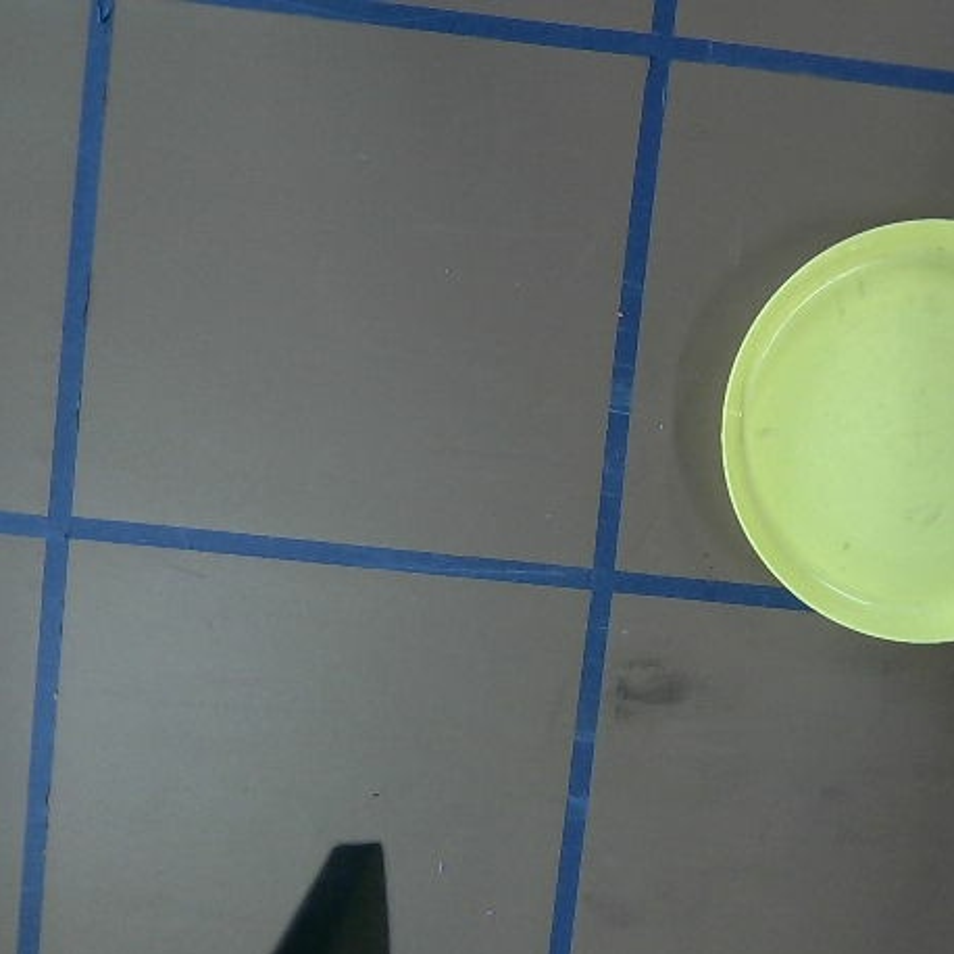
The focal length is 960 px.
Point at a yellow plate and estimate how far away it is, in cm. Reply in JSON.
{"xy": [932, 421], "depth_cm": 43.3}
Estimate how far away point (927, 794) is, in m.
0.450
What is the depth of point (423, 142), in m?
0.420
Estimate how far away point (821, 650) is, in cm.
44.3
